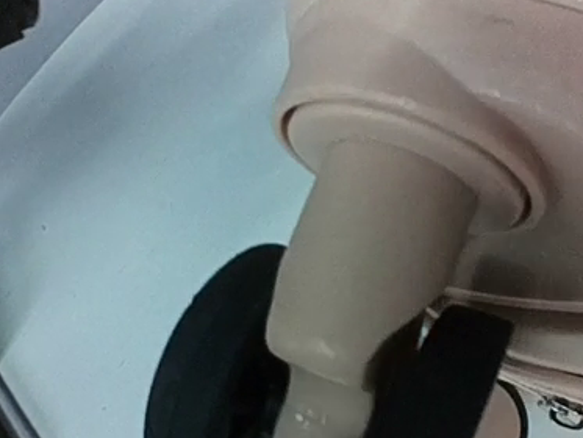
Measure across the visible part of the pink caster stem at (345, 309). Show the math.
Actual span ≈ 1.8 cm
Endpoints: (277, 278), (394, 332)
Apparent span = √((394 − 277)² + (332 − 278)²) = 129 px
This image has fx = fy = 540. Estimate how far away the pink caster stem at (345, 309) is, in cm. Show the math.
Depth = focal length × actual span ÷ apparent span = 540 × 1.8 ÷ 129 = 7.5 cm
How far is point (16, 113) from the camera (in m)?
0.388
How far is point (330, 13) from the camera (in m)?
0.071
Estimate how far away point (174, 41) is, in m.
0.362
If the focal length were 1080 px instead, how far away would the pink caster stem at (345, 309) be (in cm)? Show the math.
Depth = focal length × actual span ÷ apparent span = 1080 × 1.8 ÷ 129 = 15.1 cm
